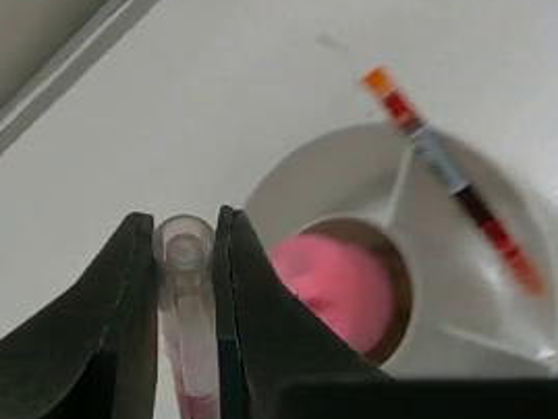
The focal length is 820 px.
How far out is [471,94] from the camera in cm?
42.4

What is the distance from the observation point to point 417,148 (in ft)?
1.112

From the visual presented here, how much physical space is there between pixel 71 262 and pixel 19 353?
0.478 metres

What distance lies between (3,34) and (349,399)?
1.993 feet

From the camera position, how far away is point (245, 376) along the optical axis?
3.11 inches

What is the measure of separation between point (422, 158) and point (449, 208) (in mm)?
23

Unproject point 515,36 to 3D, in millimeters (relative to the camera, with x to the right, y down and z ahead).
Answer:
(119, -88, 417)

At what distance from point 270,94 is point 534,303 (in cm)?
21.7

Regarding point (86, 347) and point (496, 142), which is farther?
point (496, 142)

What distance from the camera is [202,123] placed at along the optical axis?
51.2cm

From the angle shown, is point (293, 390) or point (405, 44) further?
point (405, 44)

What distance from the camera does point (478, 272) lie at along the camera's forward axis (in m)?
0.341

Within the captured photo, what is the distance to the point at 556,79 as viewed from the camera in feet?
1.323

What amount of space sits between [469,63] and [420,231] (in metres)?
0.130

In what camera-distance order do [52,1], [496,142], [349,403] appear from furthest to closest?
[52,1], [496,142], [349,403]

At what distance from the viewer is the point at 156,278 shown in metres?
0.121

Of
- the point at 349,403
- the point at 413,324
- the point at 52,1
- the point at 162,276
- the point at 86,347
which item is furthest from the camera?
the point at 52,1

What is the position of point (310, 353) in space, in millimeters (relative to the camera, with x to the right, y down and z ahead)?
(3, 14, 86)

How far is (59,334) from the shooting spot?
0.090 meters

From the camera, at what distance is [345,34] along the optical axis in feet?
1.538

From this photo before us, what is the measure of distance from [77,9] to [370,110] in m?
0.272

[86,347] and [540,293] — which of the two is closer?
[86,347]

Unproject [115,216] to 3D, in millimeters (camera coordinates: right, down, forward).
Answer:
(-108, 4, 536)
